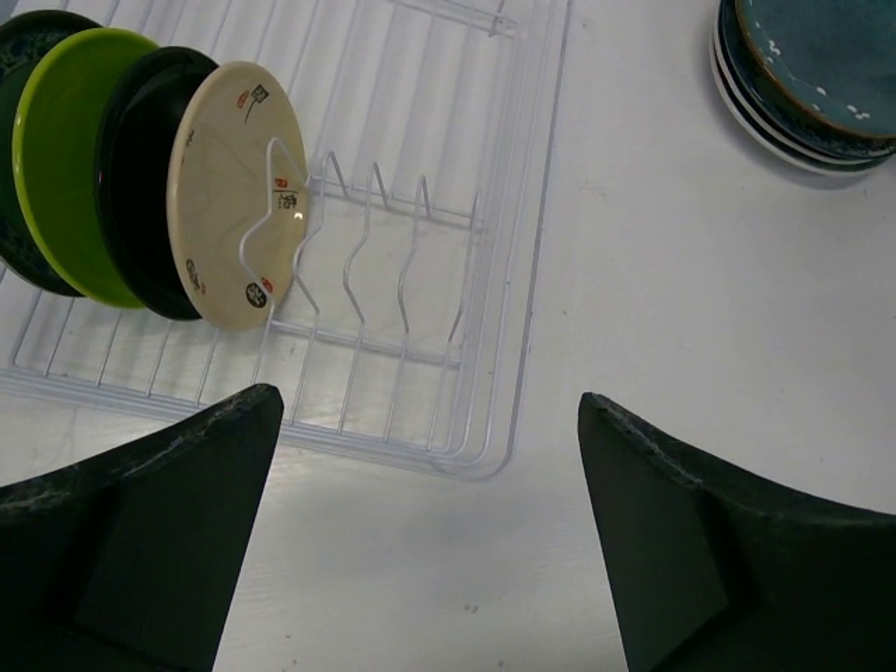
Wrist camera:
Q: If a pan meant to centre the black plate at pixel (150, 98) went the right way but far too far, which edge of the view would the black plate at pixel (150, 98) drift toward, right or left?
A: right
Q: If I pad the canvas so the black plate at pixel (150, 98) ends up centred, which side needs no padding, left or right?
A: right
